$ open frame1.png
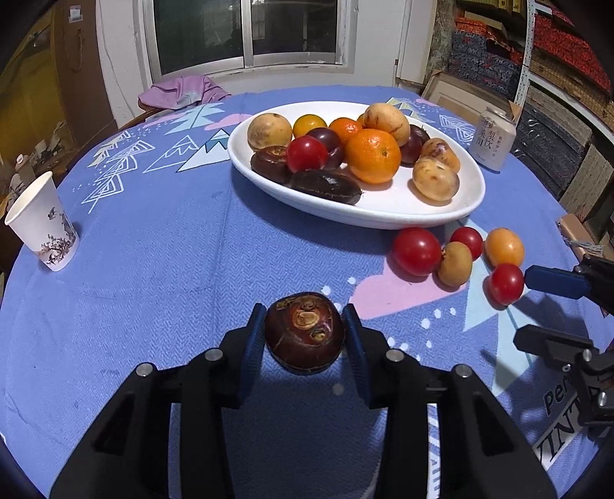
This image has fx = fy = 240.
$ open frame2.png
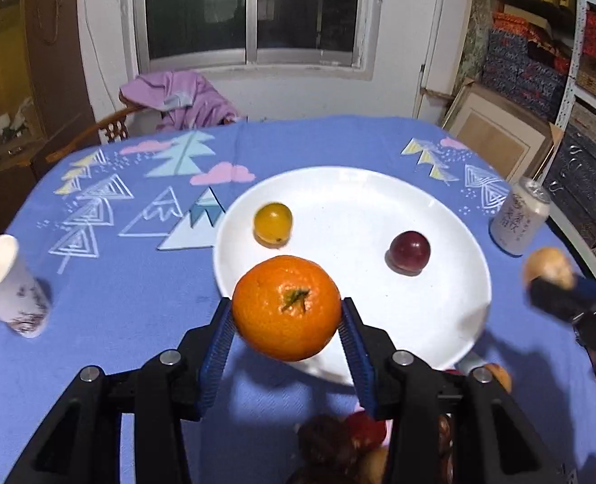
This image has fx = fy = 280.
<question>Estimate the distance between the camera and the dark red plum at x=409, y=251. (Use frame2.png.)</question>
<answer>0.235 m</answer>
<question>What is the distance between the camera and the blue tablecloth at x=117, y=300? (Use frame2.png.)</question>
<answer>0.215 m</answer>
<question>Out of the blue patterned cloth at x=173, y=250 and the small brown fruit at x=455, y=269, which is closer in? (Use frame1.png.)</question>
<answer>the small brown fruit</answer>
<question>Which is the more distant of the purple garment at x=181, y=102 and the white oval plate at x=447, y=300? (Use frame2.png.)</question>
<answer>the purple garment</answer>
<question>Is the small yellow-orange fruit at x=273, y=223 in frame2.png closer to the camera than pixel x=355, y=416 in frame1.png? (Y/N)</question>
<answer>N</answer>
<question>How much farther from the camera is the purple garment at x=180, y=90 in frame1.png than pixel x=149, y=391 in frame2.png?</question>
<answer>0.651 m</answer>
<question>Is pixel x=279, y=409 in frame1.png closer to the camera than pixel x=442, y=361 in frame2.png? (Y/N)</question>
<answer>Y</answer>
